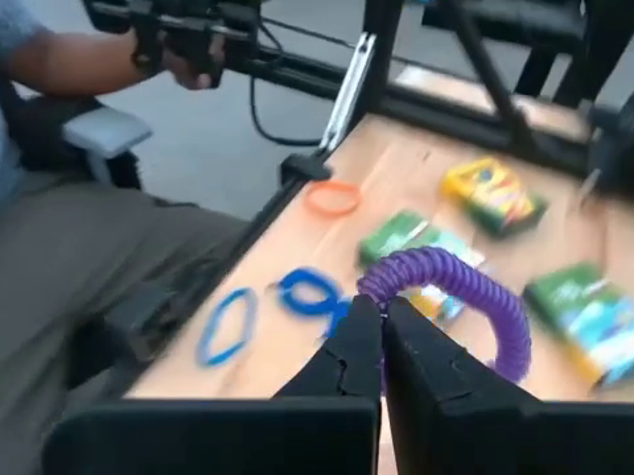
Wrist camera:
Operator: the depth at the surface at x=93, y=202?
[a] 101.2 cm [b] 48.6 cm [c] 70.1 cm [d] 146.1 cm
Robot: c
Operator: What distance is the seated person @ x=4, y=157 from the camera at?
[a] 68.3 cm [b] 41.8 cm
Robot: a
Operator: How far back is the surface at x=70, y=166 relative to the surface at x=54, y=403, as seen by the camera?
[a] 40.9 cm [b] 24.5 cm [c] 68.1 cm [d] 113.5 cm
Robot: b
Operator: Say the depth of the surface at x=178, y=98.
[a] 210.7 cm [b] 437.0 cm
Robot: a
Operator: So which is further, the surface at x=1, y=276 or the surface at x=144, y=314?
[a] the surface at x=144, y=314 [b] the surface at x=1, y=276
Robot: b
